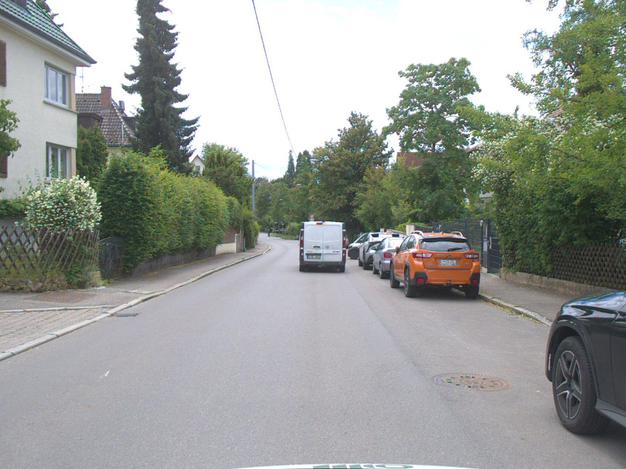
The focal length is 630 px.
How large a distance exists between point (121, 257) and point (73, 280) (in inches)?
166

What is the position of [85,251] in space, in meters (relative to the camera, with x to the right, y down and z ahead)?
(-5.65, 0.41, 15.84)

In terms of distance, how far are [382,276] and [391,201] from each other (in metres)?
35.5

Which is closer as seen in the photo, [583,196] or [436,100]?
[583,196]

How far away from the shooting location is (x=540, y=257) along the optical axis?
653 inches

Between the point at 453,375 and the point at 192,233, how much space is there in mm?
21188

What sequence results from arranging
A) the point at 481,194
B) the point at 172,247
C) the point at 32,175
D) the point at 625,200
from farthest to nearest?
the point at 481,194, the point at 172,247, the point at 32,175, the point at 625,200

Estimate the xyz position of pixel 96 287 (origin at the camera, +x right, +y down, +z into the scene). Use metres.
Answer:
(-5.59, 1.30, 16.46)

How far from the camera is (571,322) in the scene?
5.03 meters

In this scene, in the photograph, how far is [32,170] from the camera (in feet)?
70.8

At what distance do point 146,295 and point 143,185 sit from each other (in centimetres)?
541

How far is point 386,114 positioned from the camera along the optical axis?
42535 millimetres

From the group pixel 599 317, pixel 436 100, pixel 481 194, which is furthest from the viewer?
pixel 481 194

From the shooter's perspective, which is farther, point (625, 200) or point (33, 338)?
point (625, 200)

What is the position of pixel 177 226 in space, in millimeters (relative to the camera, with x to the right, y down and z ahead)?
(-5194, -306, 24438)

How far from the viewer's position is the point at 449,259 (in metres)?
15.2

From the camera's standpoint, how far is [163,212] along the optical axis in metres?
21.4

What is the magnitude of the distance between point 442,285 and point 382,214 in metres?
43.7

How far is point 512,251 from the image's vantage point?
1912 centimetres

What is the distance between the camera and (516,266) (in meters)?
19.0

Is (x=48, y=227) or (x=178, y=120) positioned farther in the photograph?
(x=178, y=120)

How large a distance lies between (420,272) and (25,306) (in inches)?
338

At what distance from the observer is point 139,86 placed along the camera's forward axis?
33.9 metres
